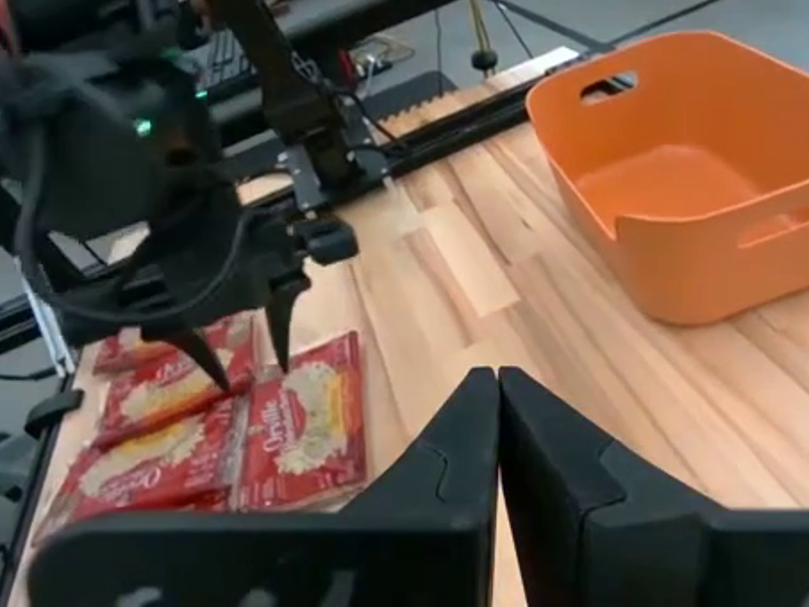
The red packet at [304, 445], left of the hand or right of it? Use a full sentence.
=> Aligning the TCP with the red packet at [304, 445] requires a shift to the left.
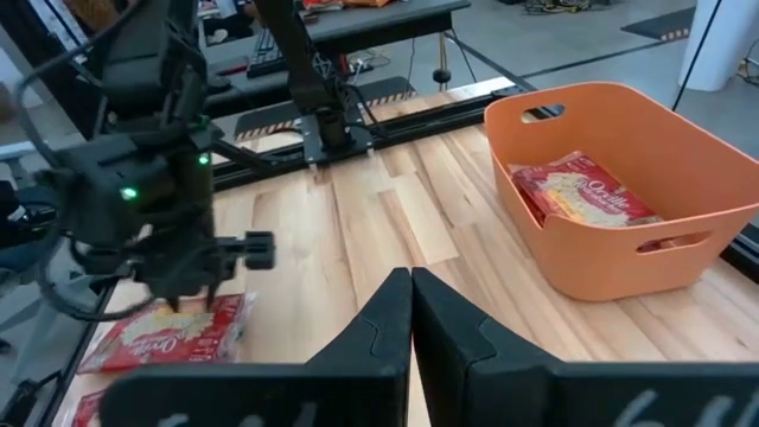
The basket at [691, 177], left of the hand or right of it? Use a full sentence.
=> Aligning the TCP with the basket requires a shift to the right.
